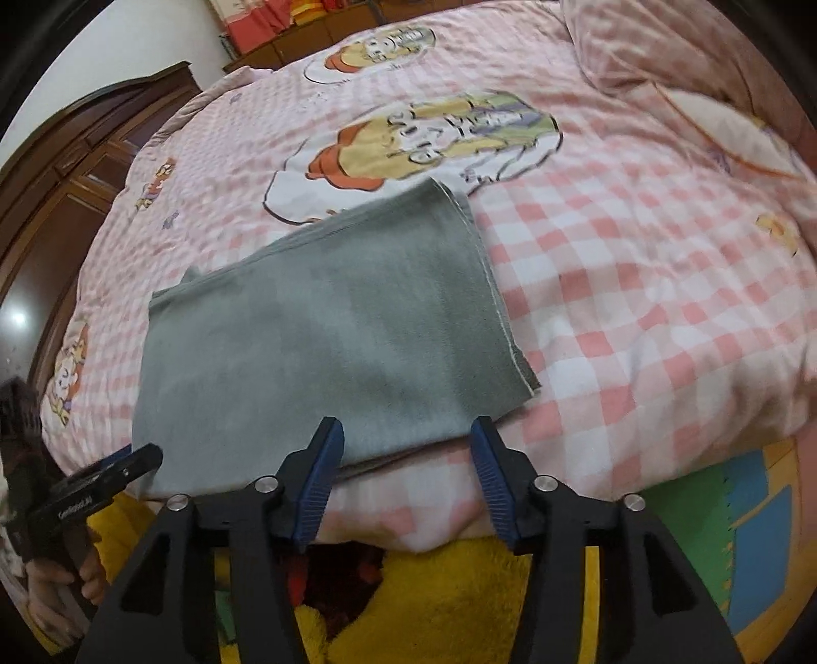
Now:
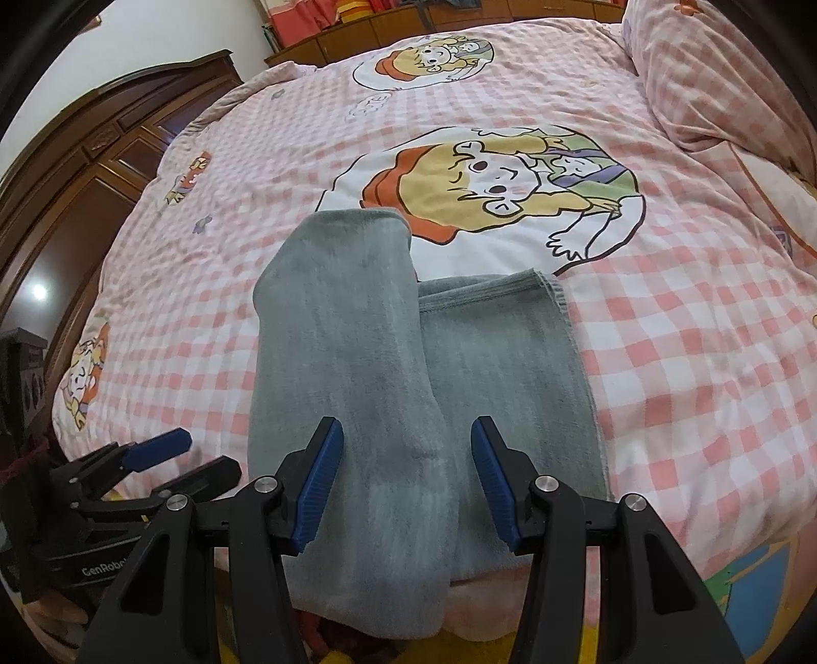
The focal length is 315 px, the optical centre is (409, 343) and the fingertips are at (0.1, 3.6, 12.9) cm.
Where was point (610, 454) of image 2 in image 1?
[529, 327]
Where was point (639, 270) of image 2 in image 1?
[550, 183]
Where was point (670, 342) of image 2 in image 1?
[581, 229]
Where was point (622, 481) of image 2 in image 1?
[548, 353]
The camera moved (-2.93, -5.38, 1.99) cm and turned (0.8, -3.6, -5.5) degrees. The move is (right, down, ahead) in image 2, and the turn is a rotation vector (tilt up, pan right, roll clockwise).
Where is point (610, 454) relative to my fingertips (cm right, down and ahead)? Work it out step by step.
In image 1: (529, 327)
Lens distortion: too large to triangulate
Depth by eye ≈ 12.3 cm
Right of the camera ≈ 9.7 cm
Down from the camera ≈ 5.4 cm
Offset = (right, down, depth) − fingertips = (9.7, 5.4, 12.3) − (0.1, 3.6, 12.9) = (9.6, 1.8, -0.6) cm
Between the fingers? no
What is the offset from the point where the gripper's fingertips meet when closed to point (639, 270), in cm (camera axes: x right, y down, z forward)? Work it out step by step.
In image 1: (550, 183)
Lens distortion: too large to triangulate
Depth by eye ≈ 16.5 cm
Right of the camera ≈ 15.4 cm
Down from the camera ≈ -4.8 cm
Offset = (right, down, depth) − fingertips = (15.4, -4.8, 16.5) − (0.1, 3.6, 12.9) = (15.3, -8.4, 3.6) cm
Between the fingers? no
